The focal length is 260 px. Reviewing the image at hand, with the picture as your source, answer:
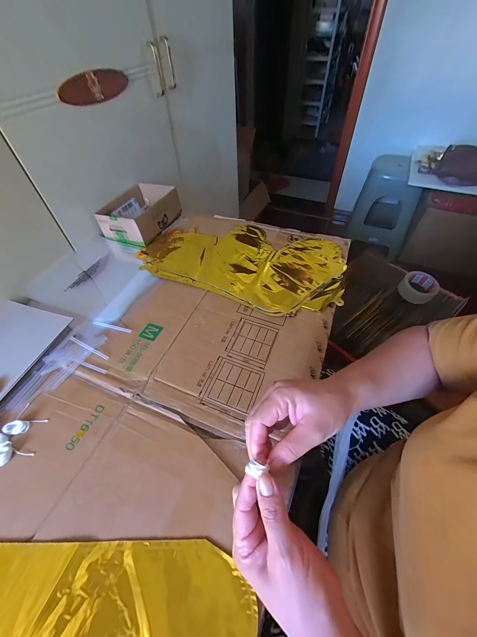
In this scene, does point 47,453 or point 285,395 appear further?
point 47,453

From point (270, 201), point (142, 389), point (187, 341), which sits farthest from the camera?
point (270, 201)

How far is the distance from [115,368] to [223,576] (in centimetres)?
30.1

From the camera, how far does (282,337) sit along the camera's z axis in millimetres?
450

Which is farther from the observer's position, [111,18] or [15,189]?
[111,18]

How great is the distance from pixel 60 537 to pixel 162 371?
214 millimetres

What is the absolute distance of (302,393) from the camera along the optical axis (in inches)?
9.89

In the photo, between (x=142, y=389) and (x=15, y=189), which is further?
(x=15, y=189)

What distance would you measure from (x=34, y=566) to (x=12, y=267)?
57.5 cm

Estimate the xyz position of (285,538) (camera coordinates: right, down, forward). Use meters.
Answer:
(0.036, 0.169, 0.198)

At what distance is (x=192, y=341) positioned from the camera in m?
0.444

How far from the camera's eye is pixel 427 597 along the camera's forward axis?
18.7 centimetres

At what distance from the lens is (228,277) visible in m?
0.541

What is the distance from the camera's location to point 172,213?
69.7 centimetres

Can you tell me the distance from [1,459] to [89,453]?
0.112 meters

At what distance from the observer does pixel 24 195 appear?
1.742ft

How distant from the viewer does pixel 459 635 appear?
0.163 meters

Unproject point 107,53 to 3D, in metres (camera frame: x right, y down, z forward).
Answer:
(-0.348, -0.702, 0.681)

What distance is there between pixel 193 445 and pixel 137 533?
0.104 meters

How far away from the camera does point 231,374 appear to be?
0.404 meters

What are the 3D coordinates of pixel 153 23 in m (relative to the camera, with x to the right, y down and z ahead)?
(-0.214, -0.744, 0.647)

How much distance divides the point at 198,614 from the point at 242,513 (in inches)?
4.91

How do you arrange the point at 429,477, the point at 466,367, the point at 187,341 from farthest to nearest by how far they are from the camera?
the point at 187,341
the point at 466,367
the point at 429,477
